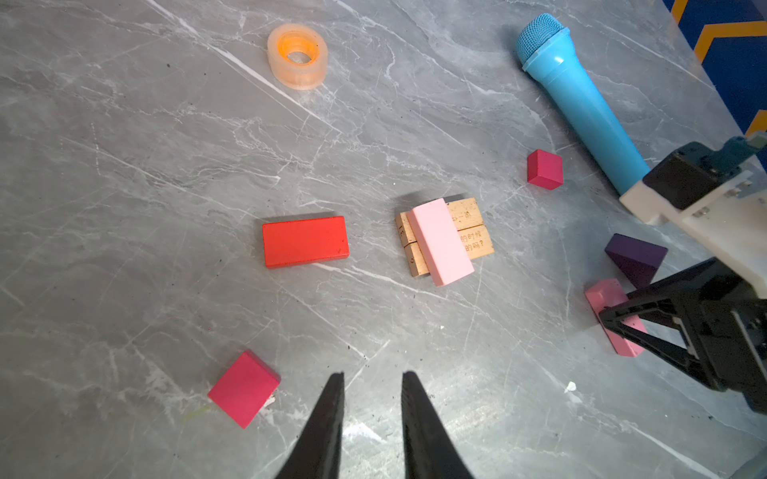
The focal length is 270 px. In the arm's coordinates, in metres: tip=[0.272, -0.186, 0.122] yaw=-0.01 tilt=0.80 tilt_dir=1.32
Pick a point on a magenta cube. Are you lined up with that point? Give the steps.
Magenta cube: at (244, 388)
Going straight down, the gripper lands at: (335, 357)
Offset right in the picture ≈ -0.058 m
Offset up in the picture ≈ -0.014 m
Picture right, in the arm's axes = (cos(yaw), sin(yaw)) = (cos(-0.01), sin(-0.01)) = (1.000, -0.010)
Picture up, in the arm's axes = (-sin(yaw), cos(yaw)) = (0.010, 1.000)
Move = offset right * picture right + offset up * picture up = -0.058 * (1.000, -0.010) + (-0.014) * (0.010, 1.000) = (-0.058, -0.013) m
Target = tip + move = (0.272, -0.186) + (-0.058, -0.013) = (0.214, -0.199) m
Length of the move = sqrt((-0.058)^2 + (-0.013)^2) = 0.059 m
Lined up (within 0.02 m)? 0.059 >= 0.02, so no
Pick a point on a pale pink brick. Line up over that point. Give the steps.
Pale pink brick: at (440, 244)
Going straight down, the gripper lands at: (335, 357)
Offset right in the picture ≈ 0.074 m
Offset up in the picture ≈ 0.076 m
Picture right, in the arm's axes = (cos(yaw), sin(yaw)) = (cos(-0.01), sin(-0.01)) = (1.000, -0.010)
Picture up, in the arm's axes = (-sin(yaw), cos(yaw)) = (0.010, 1.000)
Move = offset right * picture right + offset up * picture up = 0.074 * (1.000, -0.010) + 0.076 * (0.010, 1.000) = (0.075, 0.075) m
Target = tip + move = (0.272, -0.186) + (0.075, 0.075) = (0.347, -0.111) m
Length of the move = sqrt(0.075^2 + 0.075^2) = 0.106 m
Lined up before moving (within 0.02 m)? 0.106 >= 0.02, so no
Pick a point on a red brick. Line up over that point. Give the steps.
Red brick: at (304, 240)
Going straight down, the gripper lands at: (335, 357)
Offset right in the picture ≈ -0.028 m
Offset up in the picture ≈ 0.077 m
Picture right, in the arm's axes = (cos(yaw), sin(yaw)) = (cos(-0.01), sin(-0.01)) = (1.000, -0.010)
Picture up, in the arm's axes = (-sin(yaw), cos(yaw)) = (0.010, 1.000)
Move = offset right * picture right + offset up * picture up = -0.028 * (1.000, -0.010) + 0.077 * (0.010, 1.000) = (-0.027, 0.077) m
Target = tip + move = (0.272, -0.186) + (-0.027, 0.077) = (0.245, -0.109) m
Length of the move = sqrt((-0.027)^2 + 0.077^2) = 0.082 m
Lined up before moving (within 0.02 m)? 0.082 >= 0.02, so no
